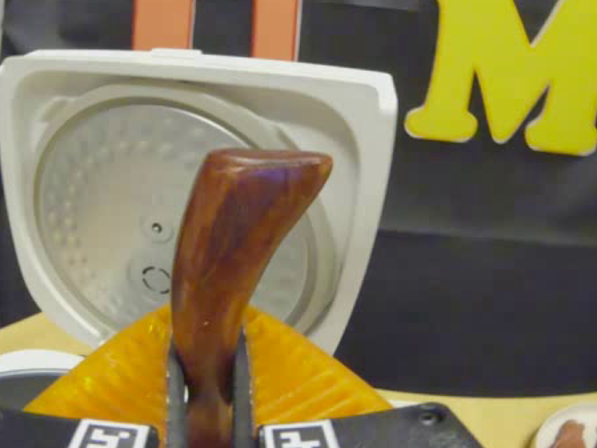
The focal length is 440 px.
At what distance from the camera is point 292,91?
0.175m

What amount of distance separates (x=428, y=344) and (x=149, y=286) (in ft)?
1.973

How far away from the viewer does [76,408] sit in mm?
82

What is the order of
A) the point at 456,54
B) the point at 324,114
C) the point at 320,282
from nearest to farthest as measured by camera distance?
the point at 324,114
the point at 320,282
the point at 456,54

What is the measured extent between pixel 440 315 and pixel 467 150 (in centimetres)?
30.6

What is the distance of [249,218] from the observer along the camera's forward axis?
0.092 meters

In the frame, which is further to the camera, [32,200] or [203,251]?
[32,200]

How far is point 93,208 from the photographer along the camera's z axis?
0.753 feet

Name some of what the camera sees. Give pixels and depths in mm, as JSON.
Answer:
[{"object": "wooden spoon", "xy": [224, 264], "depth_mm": 95}]

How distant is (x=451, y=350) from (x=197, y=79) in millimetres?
704

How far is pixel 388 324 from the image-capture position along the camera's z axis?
71.0cm

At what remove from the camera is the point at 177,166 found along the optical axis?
0.673 ft

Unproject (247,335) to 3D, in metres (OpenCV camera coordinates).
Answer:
(-0.014, 0.039, 0.126)

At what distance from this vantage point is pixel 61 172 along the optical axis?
8.61 inches

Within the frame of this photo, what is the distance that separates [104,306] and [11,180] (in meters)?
0.110

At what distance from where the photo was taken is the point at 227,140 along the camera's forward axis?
192 millimetres

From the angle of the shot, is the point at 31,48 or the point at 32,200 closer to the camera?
the point at 32,200

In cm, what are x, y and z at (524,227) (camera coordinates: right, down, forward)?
(37.1, 2.6, 63.1)
